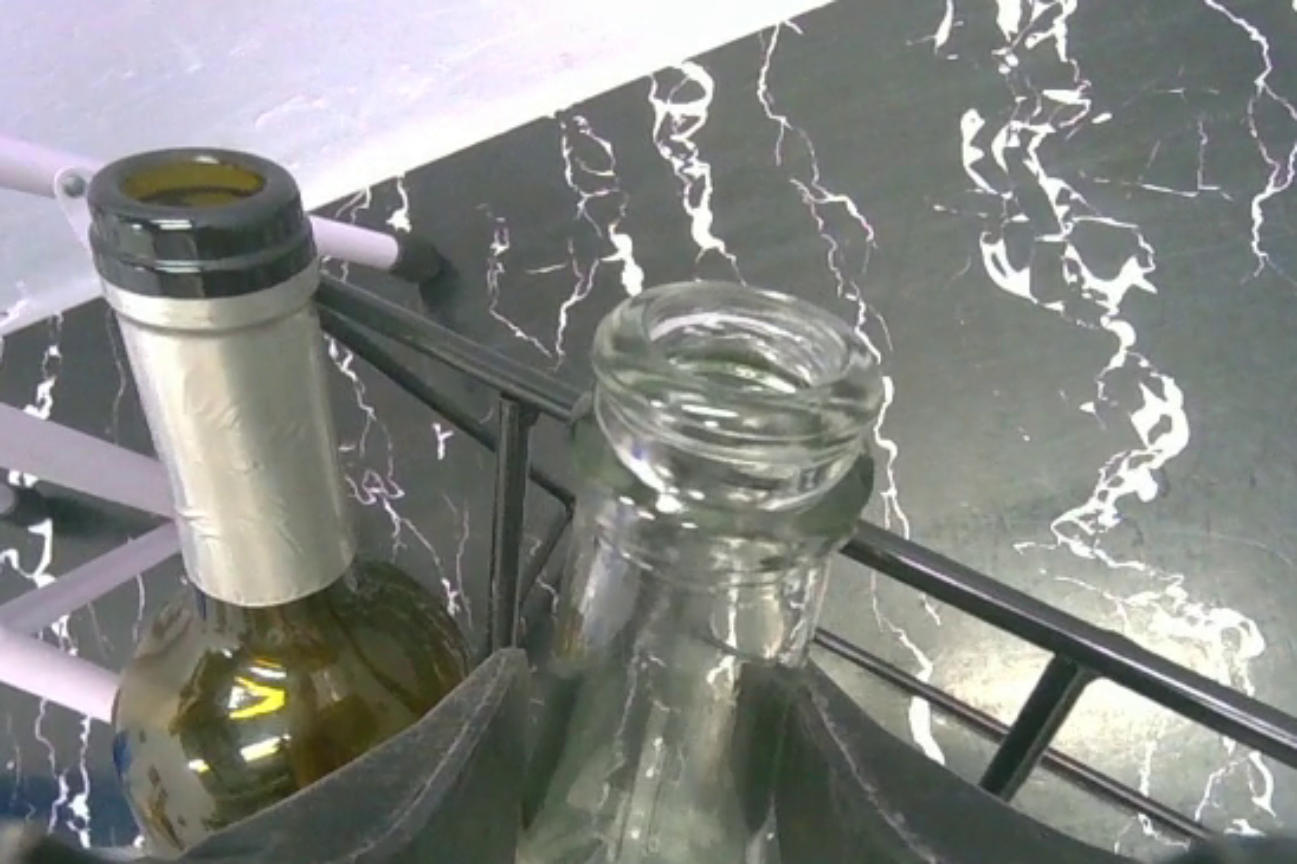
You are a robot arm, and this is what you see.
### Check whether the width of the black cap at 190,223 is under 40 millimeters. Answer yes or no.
Yes

